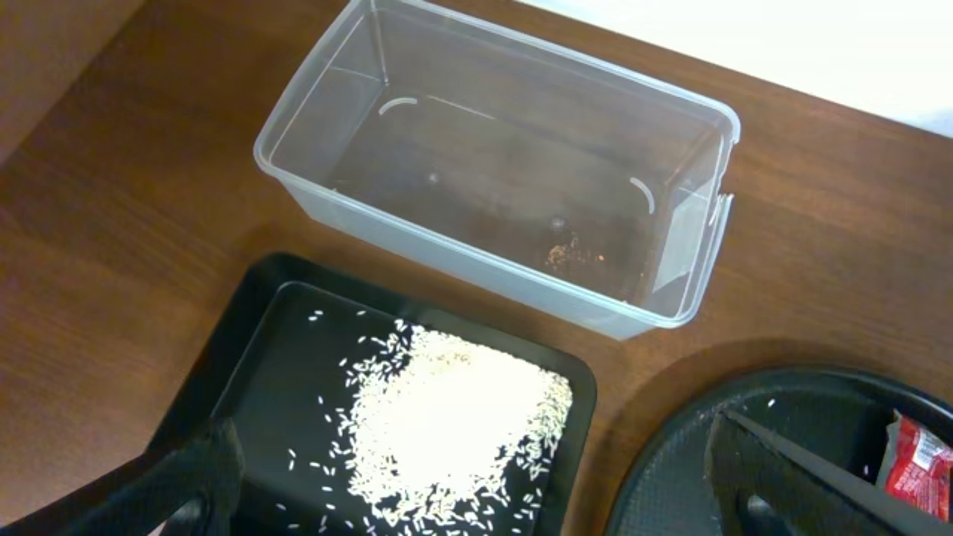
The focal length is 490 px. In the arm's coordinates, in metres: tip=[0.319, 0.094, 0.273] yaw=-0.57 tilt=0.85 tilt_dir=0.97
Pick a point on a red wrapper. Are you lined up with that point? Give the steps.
Red wrapper: at (918, 459)
Spot straight below the gripper: (461, 459)
Error right in the picture ≈ 0.333 m
Error up in the picture ≈ 0.002 m
Picture right, in the arm's axes = (cos(yaw), sin(yaw)) = (cos(-0.57), sin(-0.57)) = (0.842, -0.540)
Picture up, in the arm's axes = (-sin(yaw), cos(yaw)) = (0.540, 0.842)
Move = error right × picture right + error up × picture up = 0.333 × (0.842, -0.540) + 0.002 × (0.540, 0.842) = (0.281, -0.178) m
New position = tip + move = (0.319, 0.094) + (0.281, -0.178) = (0.600, -0.084) m
Length of the move = √(0.281² + (-0.178)²) = 0.333 m
Lined up (within 0.02 m)? 0.333 ≥ 0.02, so no
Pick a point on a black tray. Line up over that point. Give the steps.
Black tray: at (265, 369)
Spot straight below the gripper: (461, 459)
Error right in the picture ≈ -0.151 m
Error up in the picture ≈ 0.062 m
Picture right, in the arm's axes = (cos(yaw), sin(yaw)) = (cos(-0.57), sin(-0.57)) = (0.842, -0.540)
Picture up, in the arm's axes = (-sin(yaw), cos(yaw)) = (0.540, 0.842)
Move = error right × picture right + error up × picture up = -0.151 × (0.842, -0.540) + 0.062 × (0.540, 0.842) = (-0.094, 0.134) m
New position = tip + move = (0.319, 0.094) + (-0.094, 0.134) = (0.225, 0.228) m
Length of the move = √((-0.094)² + 0.134²) = 0.164 m
Lined up to begin with (within 0.02 m)? 0.164 ≥ 0.02, so no
